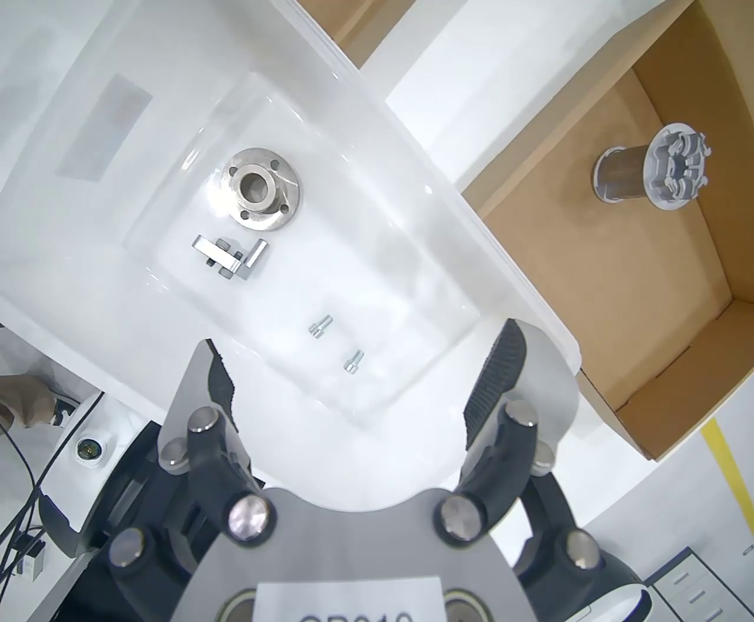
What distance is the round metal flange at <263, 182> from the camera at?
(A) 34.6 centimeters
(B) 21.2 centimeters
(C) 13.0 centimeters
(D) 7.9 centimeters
B
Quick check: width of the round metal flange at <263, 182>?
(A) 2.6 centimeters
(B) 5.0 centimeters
B
